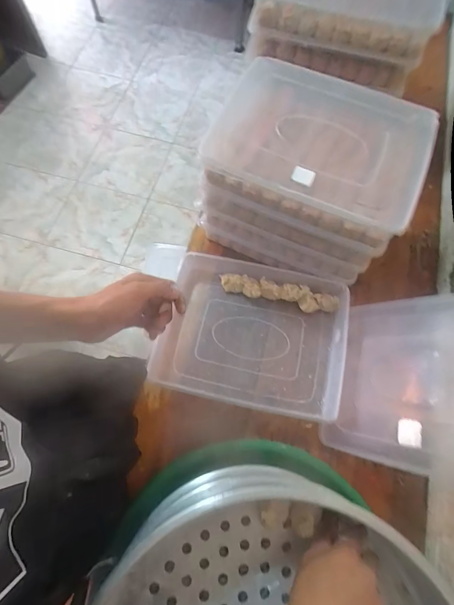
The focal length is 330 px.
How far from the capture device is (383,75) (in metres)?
0.685

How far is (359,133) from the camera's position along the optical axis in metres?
0.600

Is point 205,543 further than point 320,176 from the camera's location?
No

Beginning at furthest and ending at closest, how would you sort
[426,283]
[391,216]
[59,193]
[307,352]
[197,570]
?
[59,193]
[426,283]
[307,352]
[391,216]
[197,570]

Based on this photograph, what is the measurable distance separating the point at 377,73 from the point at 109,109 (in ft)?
6.066

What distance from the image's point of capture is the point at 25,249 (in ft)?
5.307

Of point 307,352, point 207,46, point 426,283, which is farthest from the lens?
point 207,46

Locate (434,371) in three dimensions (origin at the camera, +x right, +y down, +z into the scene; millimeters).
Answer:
(334, 111, 530)

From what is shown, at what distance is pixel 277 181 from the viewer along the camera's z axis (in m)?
0.548

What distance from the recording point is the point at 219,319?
716 millimetres

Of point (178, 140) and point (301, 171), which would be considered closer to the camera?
point (301, 171)

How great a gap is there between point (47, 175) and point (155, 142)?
62.1 cm

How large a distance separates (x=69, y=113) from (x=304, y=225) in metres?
2.084

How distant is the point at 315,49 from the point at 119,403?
0.751 meters

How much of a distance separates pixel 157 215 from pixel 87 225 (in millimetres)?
352

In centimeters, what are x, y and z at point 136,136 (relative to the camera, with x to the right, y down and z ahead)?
(-52.9, -96.6, 192.3)

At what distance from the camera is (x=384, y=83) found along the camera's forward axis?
722 millimetres

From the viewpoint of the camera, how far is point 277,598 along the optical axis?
0.411 meters

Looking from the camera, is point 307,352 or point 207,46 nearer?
point 307,352

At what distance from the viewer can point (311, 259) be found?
66.4cm

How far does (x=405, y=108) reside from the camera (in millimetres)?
592

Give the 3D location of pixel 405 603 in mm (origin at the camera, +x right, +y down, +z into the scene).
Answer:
(222, 374, 410)

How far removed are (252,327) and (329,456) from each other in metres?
0.290
